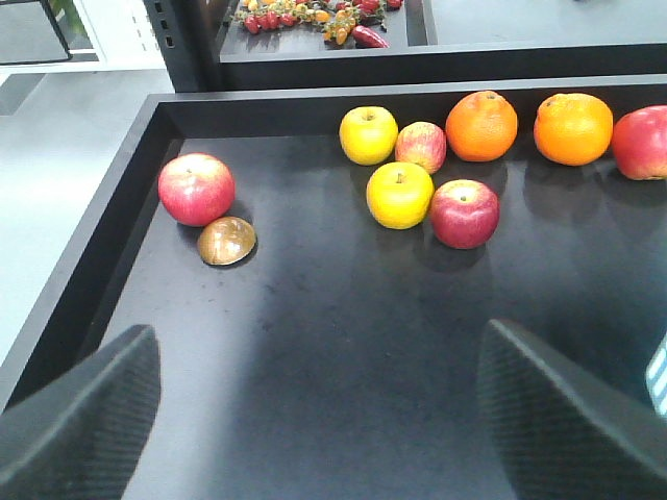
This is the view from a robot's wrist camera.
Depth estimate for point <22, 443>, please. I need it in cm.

7.2 cm

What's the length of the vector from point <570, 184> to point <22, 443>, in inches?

28.0 in

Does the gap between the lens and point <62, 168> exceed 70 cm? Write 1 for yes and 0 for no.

1

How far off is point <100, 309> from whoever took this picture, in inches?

23.3 in

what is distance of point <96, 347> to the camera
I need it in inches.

22.0 in

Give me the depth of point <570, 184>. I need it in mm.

673 mm

